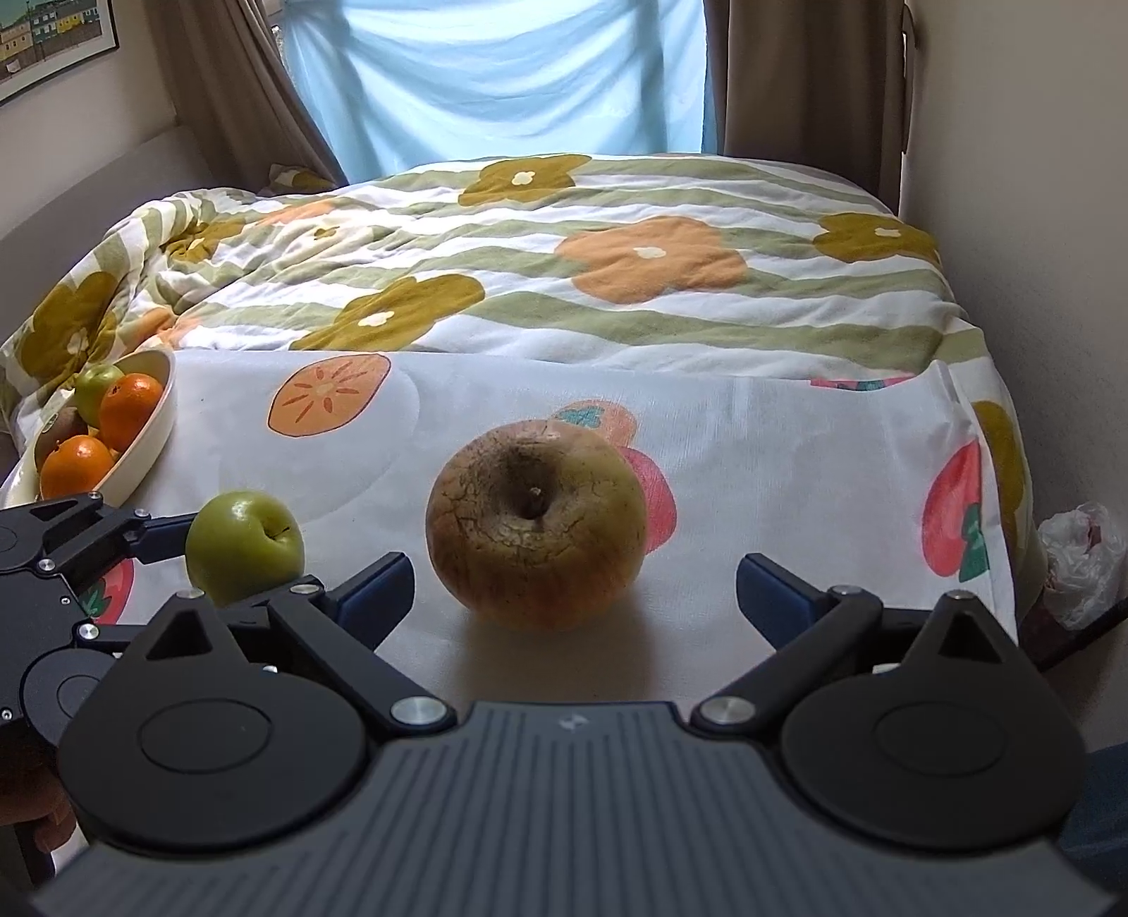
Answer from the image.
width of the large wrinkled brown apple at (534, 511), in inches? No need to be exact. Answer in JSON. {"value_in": 3}
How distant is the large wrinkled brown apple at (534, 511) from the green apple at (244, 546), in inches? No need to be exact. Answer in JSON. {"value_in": 5}
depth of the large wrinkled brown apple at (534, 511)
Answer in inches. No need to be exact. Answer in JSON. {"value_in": 6}
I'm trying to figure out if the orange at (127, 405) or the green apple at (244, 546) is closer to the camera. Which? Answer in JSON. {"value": "green apple"}
